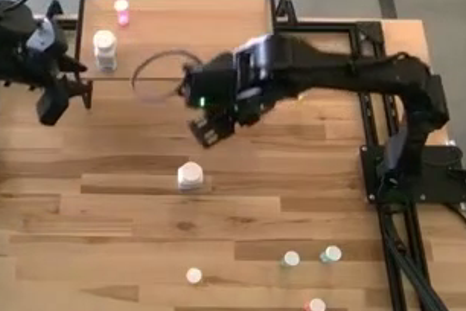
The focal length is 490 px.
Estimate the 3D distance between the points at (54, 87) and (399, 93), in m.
0.489
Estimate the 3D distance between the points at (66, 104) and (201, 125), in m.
0.209
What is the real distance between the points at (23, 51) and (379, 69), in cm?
51.2
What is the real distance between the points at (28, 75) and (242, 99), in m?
0.337
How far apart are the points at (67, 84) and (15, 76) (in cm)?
7.9
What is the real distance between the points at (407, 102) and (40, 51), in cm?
52.7
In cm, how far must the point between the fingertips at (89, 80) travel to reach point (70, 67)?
3.8
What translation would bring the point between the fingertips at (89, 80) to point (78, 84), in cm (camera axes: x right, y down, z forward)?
-1.1, 1.0, -4.3
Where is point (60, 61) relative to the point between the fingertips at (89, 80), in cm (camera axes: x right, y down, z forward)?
-4.6, -3.0, -2.1
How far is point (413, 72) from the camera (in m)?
0.630
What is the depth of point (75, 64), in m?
0.840
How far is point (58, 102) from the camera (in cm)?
72.5
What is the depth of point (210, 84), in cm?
65.1
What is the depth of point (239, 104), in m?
0.708
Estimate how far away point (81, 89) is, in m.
0.811
